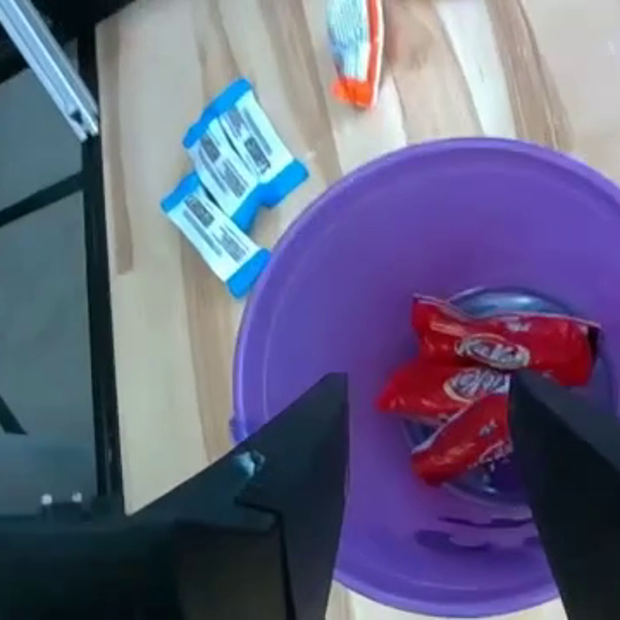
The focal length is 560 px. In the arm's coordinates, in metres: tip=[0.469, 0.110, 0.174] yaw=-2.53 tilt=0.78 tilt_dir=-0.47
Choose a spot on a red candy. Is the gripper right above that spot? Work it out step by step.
Red candy: pixel (545, 343)
Spot straight below the gripper: (573, 452)
Error right in the image ≈ -0.004 m
Error up in the image ≈ 0.044 m
Image right, in the arm's axes = (cos(yaw), sin(yaw)) = (cos(-2.53), sin(-2.53)) = (-0.819, -0.574)
Image up, in the arm's axes = (-sin(yaw), cos(yaw)) = (0.574, -0.819)
Move = error right × image right + error up × image up = -0.004 × (-0.819, -0.574) + 0.044 × (0.574, -0.819) = (0.029, -0.034) m
New position = tip + move = (0.469, 0.110) + (0.029, -0.034) = (0.498, 0.076) m
Distance to move = √(0.029² + (-0.034)²) = 0.045 m
Lined up (within 0.02 m)? 0.045 ≥ 0.02, so no
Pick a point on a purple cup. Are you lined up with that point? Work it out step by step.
Purple cup: pixel (465, 214)
Spot straight below the gripper: (573, 452)
Error right in the image ≈ -0.020 m
Error up in the image ≈ 0.083 m
Image right, in the arm's axes = (cos(yaw), sin(yaw)) = (cos(-2.53), sin(-2.53)) = (-0.819, -0.574)
Image up, in the arm's axes = (-sin(yaw), cos(yaw)) = (0.574, -0.819)
Move = error right × image right + error up × image up = -0.020 × (-0.819, -0.574) + 0.083 × (0.574, -0.819) = (0.064, -0.056) m
New position = tip + move = (0.469, 0.110) + (0.064, -0.056) = (0.533, 0.054) m
Distance to move = √(0.064² + (-0.056)²) = 0.085 m
Lined up (within 0.02 m)? 0.085 ≥ 0.02, so no
